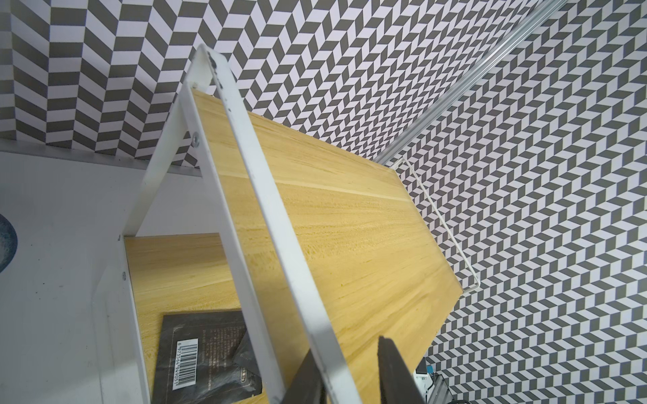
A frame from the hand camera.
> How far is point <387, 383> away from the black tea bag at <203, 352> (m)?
0.214 m.
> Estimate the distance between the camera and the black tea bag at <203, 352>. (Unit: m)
0.210 m.
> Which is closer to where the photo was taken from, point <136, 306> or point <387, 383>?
Point <387, 383>.
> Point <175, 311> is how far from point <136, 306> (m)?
0.030 m.
